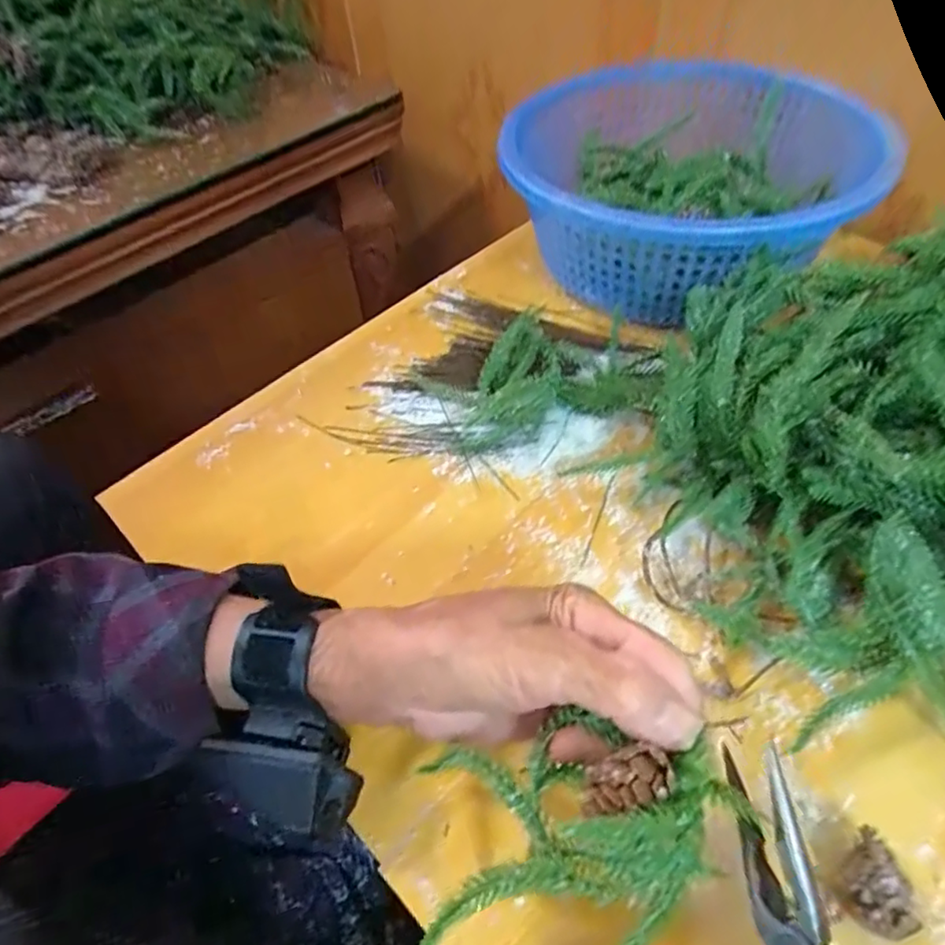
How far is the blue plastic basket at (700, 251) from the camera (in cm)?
47.7
